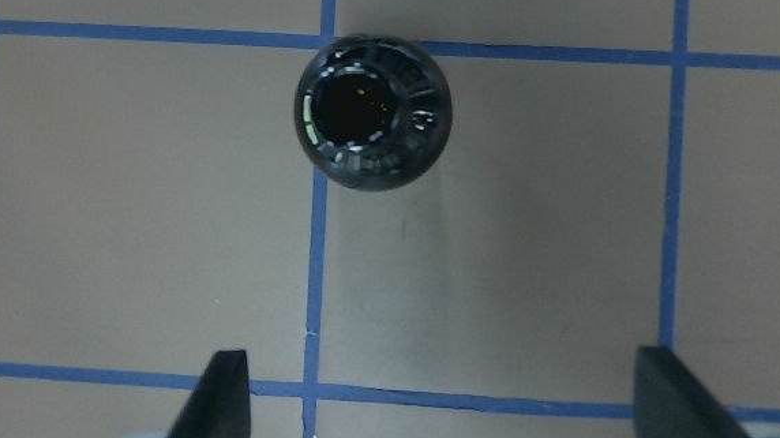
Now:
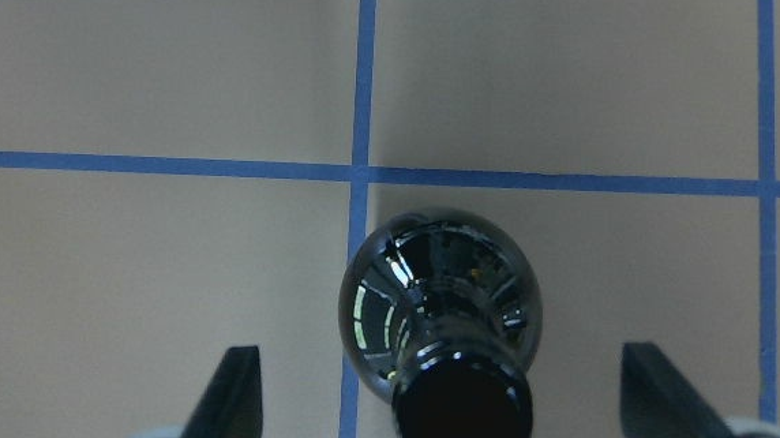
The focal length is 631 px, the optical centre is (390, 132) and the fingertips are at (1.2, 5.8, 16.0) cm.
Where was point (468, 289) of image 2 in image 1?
[388, 80]
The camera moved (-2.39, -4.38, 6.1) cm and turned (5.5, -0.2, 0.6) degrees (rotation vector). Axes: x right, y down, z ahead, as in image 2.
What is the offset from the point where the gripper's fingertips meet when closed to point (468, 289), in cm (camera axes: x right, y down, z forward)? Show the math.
Match in image 1: (388, 80)
Lens distortion: small
Corrected for the turn = (388, 80) rotated by (-5.5, 0.2, -0.6) degrees = (390, 141)
Disparity in y = 141 − 289 = -148 px
Pixels from centre = 141 − 132 = 9 px
Depth = (focal length × move down − pixels from centre × move ahead) ÷ disparity = (631 × (-4.38) − 9 × 6.1) ÷ (-148) = (-2763.78 − 54.9) ÷ (-148) = -2818.68 ÷ (-148) = 19.0 cm
Right of the camera = (x − centre x) × depth ÷ focal length = (468 − 390) × 19.0 ÷ 631 = 2.3 cm
Down from the camera = (y − centre y) × depth ÷ focal length = (289 − 132) × 19.0 ÷ 631 = 4.7 cm
Offset = (right, down, depth) − fingertips = (2.3, 4.7, 19.0) − (1.2, 5.8, 16.0) = (1.1, -1.1, 3.0) cm
Would closing now pinch that exact spot? no
